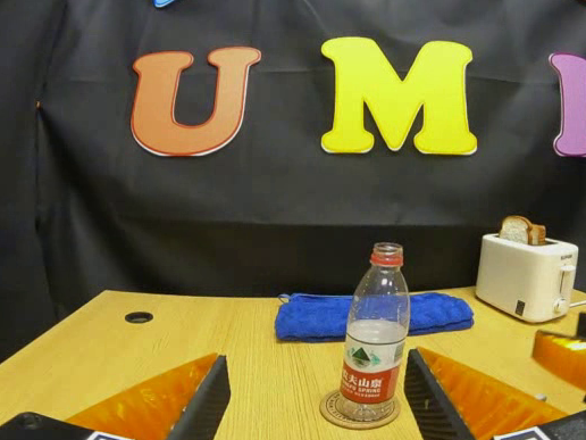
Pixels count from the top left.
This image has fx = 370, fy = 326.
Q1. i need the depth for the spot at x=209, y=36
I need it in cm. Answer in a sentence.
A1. Measured from the camera, the spot at x=209, y=36 is 71.8 cm away.

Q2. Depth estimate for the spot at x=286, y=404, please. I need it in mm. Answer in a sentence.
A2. The spot at x=286, y=404 appears at a camera distance of 366 mm.

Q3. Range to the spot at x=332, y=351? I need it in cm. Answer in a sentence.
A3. The camera sees the spot at x=332, y=351 at a depth of 50.3 cm.

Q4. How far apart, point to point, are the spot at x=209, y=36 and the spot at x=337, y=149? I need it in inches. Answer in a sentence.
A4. The real-world distance between the spot at x=209, y=36 and the spot at x=337, y=149 is approximately 16.8 in.

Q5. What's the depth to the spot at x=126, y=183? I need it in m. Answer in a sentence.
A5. Relative to the camera, the spot at x=126, y=183 sits at a depth of 0.724 m.

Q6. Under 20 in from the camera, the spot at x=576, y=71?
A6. no

